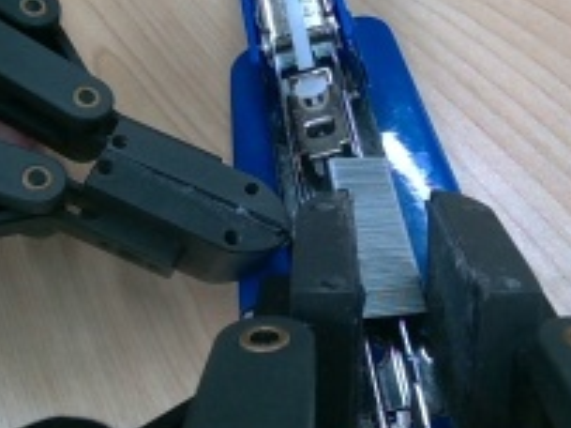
Query: distance camera pixel [333, 322]
Result: Approx. 7 cm
Query: Does pixel [116, 313] appear closer to the camera than pixel [499, 353] in this picture?
Result: No
Query: Let me know the depth of pixel [369, 175].
Result: Approx. 11 cm
Query: distance from camera to pixel [274, 142]?
Result: Approx. 15 cm
